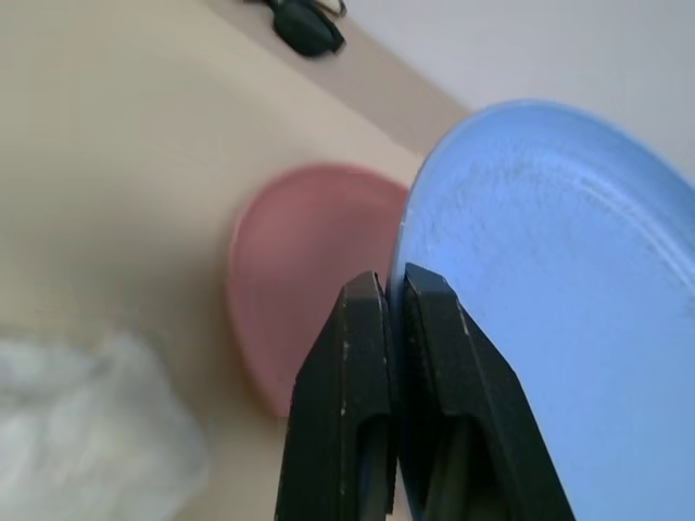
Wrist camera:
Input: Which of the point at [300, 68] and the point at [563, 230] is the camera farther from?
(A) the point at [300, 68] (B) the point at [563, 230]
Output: (A) the point at [300, 68]
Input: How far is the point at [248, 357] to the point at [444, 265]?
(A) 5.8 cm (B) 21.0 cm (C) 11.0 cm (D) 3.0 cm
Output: (C) 11.0 cm
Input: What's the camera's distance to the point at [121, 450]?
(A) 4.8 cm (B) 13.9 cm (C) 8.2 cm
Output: (B) 13.9 cm
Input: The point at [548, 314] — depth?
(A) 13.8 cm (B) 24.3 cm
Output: (A) 13.8 cm
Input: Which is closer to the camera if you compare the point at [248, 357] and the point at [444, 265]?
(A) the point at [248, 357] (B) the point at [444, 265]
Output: (B) the point at [444, 265]
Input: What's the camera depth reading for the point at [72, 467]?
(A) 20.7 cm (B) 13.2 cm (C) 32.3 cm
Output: (B) 13.2 cm
